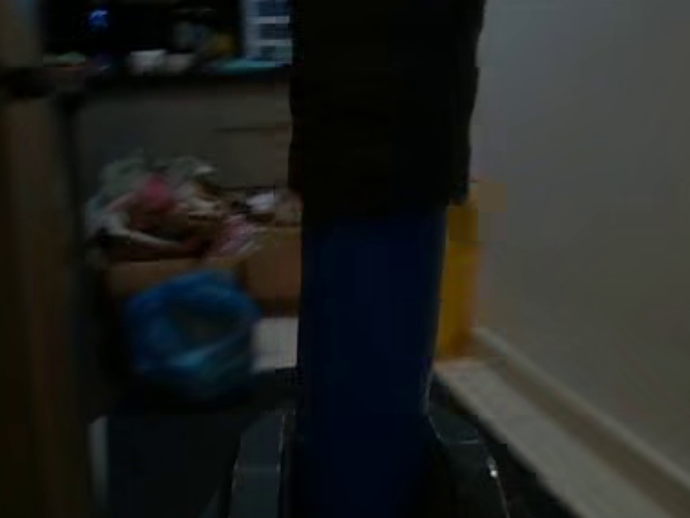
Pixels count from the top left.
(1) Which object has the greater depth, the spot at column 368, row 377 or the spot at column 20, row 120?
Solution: the spot at column 20, row 120
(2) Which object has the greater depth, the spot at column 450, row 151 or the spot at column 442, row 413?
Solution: the spot at column 442, row 413
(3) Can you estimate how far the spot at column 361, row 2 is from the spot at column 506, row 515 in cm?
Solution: 5.4 cm
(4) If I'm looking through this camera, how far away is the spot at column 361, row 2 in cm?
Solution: 6.7 cm
